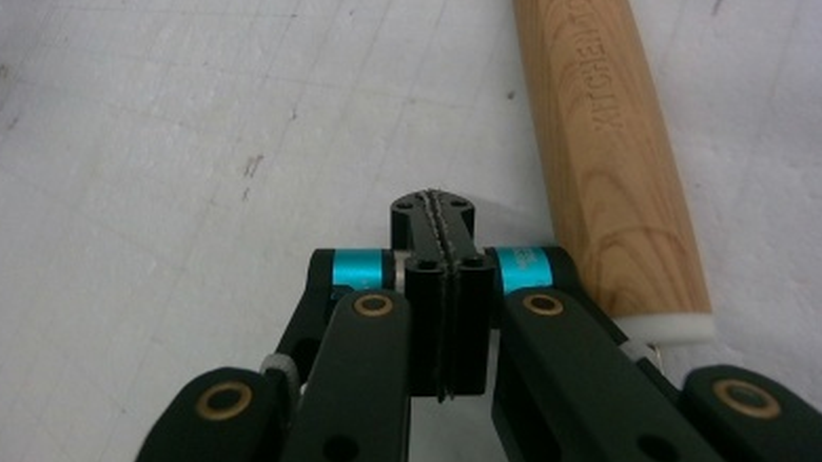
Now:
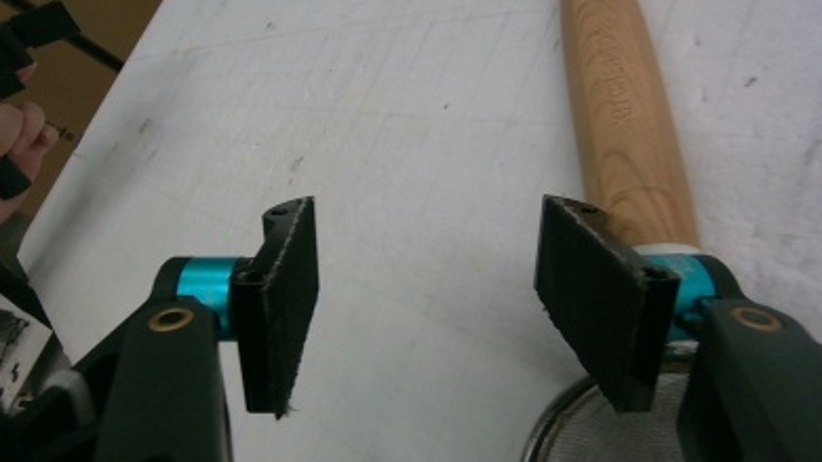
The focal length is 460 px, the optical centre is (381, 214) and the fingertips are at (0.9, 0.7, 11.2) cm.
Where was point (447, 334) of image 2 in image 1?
out of view
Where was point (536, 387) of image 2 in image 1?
out of view
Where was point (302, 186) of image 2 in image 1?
[267, 204]
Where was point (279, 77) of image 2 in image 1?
[207, 18]
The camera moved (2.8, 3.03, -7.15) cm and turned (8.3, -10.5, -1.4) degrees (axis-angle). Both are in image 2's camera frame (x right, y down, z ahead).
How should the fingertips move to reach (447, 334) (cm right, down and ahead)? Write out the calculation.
In image 1: out of view, so can't triangulate
Depth ≈ 13.9 cm
Right of the camera = (x - centre x) * depth / focal length = (447 - 381) * 13.9 / 460 = 2.0 cm
Down from the camera = (y - centre y) * depth / focal length = (334 - 214) * 13.9 / 460 = 3.6 cm
From the fingertips = (right, down, depth) - fingertips = (2.0, 3.6, 13.9) - (0.9, 0.7, 11.2) = (1.1, 2.9, 2.7) cm
Between the fingers? no
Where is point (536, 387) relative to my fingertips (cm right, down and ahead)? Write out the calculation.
In image 1: out of view, so can't triangulate
Depth ≈ 11.8 cm
Right of the camera = (x - centre x) * depth / focal length = (536 - 381) * 11.8 / 460 = 4.0 cm
Down from the camera = (y - centre y) * depth / focal length = (387 - 214) * 11.8 / 460 = 4.4 cm
From the fingertips = (right, down, depth) - fingertips = (4.0, 4.4, 11.8) - (0.9, 0.7, 11.2) = (3.1, 3.7, 0.6) cm
Between the fingers? no
